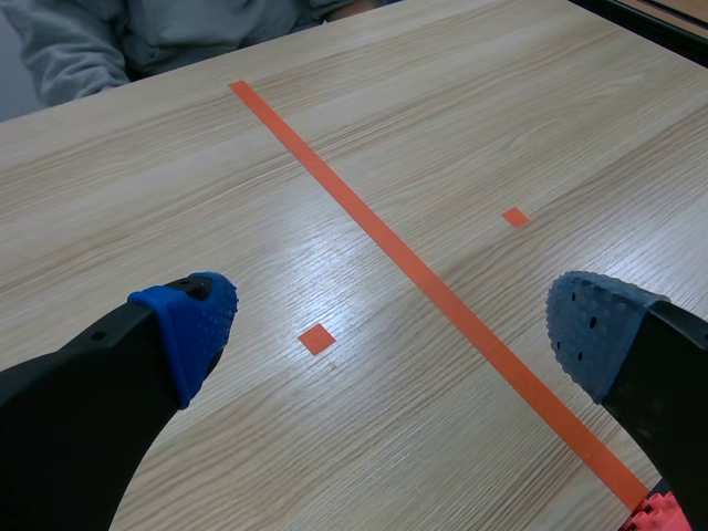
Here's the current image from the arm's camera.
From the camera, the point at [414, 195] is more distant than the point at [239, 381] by 11.1cm.
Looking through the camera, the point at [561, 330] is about 10.5cm away.
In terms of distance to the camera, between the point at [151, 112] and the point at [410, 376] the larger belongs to the point at [151, 112].
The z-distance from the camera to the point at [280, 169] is 42.4cm.
